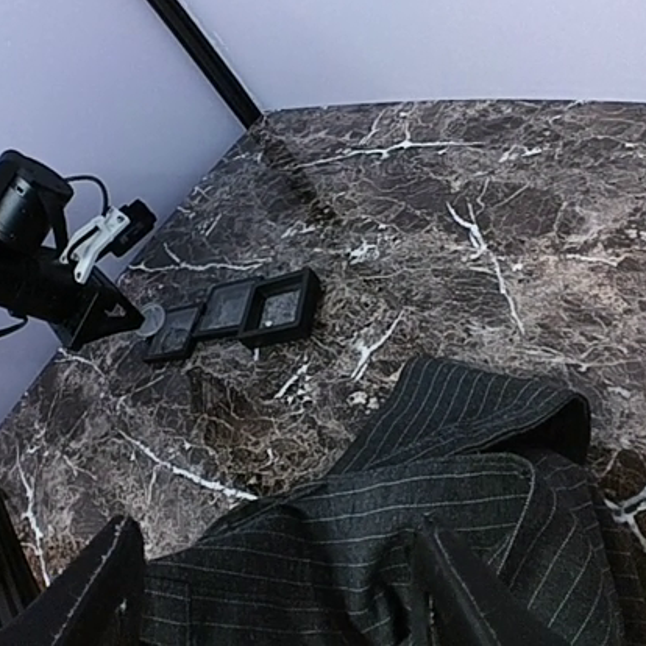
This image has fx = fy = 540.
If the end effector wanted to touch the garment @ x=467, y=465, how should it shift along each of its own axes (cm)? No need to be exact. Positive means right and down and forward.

8, 7, 8

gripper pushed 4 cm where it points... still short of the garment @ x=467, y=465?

yes

